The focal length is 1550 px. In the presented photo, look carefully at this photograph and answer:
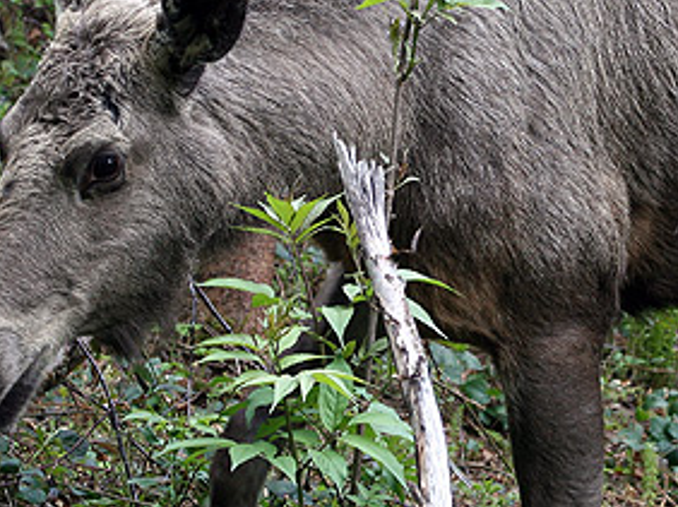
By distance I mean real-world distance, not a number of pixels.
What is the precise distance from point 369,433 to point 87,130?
1.18 meters

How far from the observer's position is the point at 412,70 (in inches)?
159

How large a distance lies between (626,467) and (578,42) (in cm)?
268

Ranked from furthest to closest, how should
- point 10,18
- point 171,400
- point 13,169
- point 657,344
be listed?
1. point 10,18
2. point 657,344
3. point 171,400
4. point 13,169

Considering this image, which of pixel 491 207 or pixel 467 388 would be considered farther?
pixel 467 388

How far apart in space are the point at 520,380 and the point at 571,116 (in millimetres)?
808

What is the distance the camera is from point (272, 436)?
12.1 ft

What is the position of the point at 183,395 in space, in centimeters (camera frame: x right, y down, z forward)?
(-60, 55, 617)

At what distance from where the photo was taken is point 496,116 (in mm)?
4482

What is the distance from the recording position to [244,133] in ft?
14.9

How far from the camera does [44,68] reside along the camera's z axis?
446cm

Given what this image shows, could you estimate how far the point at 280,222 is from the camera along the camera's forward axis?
351cm

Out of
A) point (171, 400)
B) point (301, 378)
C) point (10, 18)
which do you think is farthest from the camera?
point (10, 18)

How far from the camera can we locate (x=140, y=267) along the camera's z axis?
4478 mm

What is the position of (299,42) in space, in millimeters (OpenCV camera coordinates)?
(-117, -627, 4598)

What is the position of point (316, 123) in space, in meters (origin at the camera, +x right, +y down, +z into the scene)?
(-0.07, -0.38, 4.58)

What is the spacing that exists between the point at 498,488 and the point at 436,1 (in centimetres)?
315

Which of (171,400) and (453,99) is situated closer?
(453,99)

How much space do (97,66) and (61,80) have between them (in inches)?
4.2

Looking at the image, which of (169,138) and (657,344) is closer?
(169,138)

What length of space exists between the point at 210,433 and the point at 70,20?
4.48 feet

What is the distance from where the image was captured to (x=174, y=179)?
446 cm

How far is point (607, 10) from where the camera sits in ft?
15.7
